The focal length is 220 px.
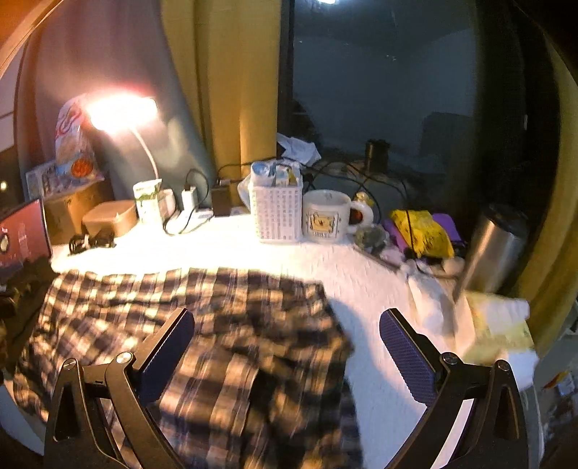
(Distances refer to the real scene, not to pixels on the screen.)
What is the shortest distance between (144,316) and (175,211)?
13.06 inches

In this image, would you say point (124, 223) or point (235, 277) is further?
point (124, 223)

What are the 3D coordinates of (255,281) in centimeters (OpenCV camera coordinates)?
(-4.2, 4.9, 30.0)

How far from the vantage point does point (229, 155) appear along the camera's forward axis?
1.437ft

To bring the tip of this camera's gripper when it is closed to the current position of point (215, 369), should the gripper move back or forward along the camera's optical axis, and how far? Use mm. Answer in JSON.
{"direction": "forward", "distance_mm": 37}

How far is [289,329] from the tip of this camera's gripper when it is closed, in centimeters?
10.6

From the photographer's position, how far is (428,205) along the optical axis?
53.7cm

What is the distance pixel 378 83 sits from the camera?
404 millimetres

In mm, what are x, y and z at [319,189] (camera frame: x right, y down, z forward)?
(73, -122, 469)

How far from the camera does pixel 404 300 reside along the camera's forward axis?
0.953 ft

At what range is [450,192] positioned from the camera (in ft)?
1.71

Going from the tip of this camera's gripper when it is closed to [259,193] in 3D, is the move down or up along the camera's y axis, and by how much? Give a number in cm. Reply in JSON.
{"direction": "up", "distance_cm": 12.9}

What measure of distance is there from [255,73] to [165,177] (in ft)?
1.04

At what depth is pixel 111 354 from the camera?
0.16 m

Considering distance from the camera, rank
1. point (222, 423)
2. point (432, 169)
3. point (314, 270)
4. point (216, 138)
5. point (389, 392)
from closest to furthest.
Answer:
point (222, 423) < point (389, 392) < point (314, 270) < point (216, 138) < point (432, 169)

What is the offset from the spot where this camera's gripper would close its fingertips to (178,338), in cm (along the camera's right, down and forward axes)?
(-4.9, 0.5, -4.5)

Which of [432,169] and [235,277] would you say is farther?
[432,169]

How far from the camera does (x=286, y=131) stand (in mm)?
447

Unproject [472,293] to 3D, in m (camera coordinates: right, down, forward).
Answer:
(0.256, 0.065, 0.220)

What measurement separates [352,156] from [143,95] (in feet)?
1.67

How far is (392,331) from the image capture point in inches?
3.53

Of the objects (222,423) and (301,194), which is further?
(301,194)

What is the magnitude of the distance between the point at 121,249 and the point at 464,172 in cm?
95.6

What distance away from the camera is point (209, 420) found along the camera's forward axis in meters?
0.12

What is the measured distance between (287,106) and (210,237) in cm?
33.6

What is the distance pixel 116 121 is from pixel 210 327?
1.432 ft

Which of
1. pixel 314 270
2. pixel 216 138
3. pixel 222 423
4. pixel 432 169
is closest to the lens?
pixel 222 423
